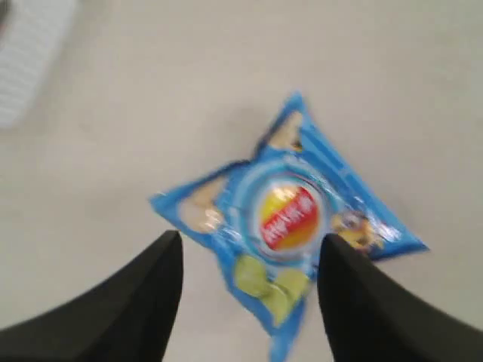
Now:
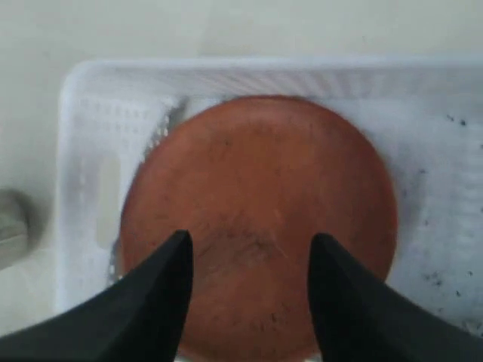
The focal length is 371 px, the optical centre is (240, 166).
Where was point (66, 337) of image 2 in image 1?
on the gripper
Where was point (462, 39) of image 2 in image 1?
out of view
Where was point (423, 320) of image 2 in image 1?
on the gripper
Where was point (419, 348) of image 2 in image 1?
on the gripper
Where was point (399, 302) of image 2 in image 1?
on the gripper
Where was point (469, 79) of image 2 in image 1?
out of view
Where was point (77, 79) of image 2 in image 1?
out of view
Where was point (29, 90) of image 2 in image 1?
out of view
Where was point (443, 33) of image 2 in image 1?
out of view
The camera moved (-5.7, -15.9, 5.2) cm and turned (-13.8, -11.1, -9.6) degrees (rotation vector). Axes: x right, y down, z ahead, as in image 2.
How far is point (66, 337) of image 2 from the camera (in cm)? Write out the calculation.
Same point in image 1: it moves with the camera, so can't triangulate
Depth by eye ≈ 5.9 cm
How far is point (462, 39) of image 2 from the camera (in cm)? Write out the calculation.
Same point in image 1: out of view, so can't triangulate
Depth by eye ≈ 19.7 cm
